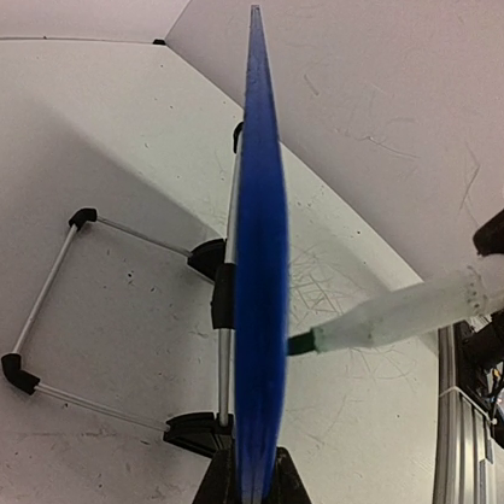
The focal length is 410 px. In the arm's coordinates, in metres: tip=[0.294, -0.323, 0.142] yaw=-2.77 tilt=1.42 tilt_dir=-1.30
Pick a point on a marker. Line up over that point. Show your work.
Marker: at (398, 315)
Spot straight below the gripper: (256, 460)
Gap right in the picture ≈ -0.012 m (as if seen from straight overhead; perspective puts the point's pixel right of the landing spot)
Gap up in the picture ≈ -0.001 m
Picture right, in the arm's axes = (cos(yaw), sin(yaw)) = (cos(-2.77), sin(-2.77)) = (-0.932, -0.363)
Picture up, in the arm's axes = (-sin(yaw), cos(yaw)) = (0.363, -0.932)
Move = gap right × picture right + gap up × picture up = -0.012 × (-0.932, -0.363) + (-0.001) × (0.363, -0.932) = (0.011, 0.005) m
Goal = tip + move = (0.294, -0.323) + (0.011, 0.005) = (0.305, -0.318) m
Length of the move = √(0.011² + 0.005²) = 0.012 m
Already lined up (within 0.02 m)? 0.012 < 0.02, so yes
